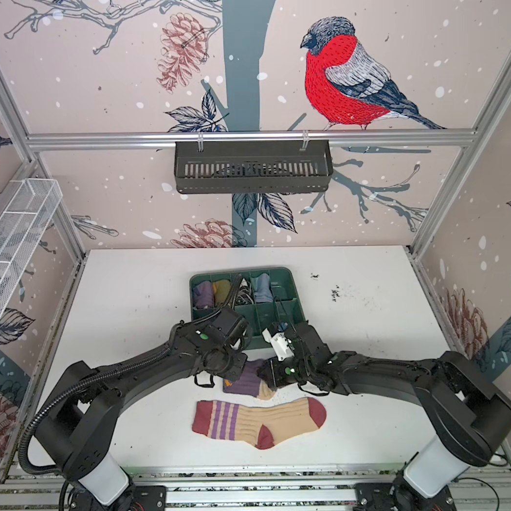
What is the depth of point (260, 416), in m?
0.86
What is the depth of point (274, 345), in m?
0.84
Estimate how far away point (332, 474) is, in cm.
80.5
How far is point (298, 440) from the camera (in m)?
0.84
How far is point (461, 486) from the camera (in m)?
0.78
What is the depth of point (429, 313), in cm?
107.3
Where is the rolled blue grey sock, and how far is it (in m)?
(263, 293), 1.021 m
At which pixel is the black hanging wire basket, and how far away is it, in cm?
(240, 170), 107.4 cm
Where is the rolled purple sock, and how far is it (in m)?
(206, 293), 1.023 m
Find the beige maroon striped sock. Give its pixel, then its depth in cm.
(263, 426), 84.4 cm
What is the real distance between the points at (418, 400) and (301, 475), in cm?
43.3
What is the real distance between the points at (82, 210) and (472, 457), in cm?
113.2
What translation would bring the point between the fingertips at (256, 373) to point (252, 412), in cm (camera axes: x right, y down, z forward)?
-1.2, 8.7, -3.6
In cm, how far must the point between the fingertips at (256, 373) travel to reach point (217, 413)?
13.7
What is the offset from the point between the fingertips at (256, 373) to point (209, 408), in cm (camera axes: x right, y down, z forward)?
-11.8, 7.8, -2.8
